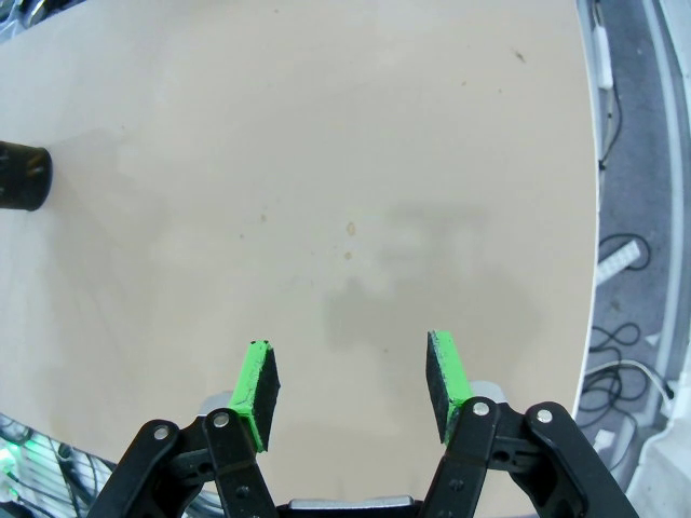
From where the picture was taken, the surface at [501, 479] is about 13.0 inches away.
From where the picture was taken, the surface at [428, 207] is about 12.7 inches away.
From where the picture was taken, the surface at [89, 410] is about 14.8 inches away.
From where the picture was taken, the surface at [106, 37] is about 13.6 inches away.
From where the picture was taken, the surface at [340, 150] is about 12.9 inches away.
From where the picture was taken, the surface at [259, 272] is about 13.5 inches away.
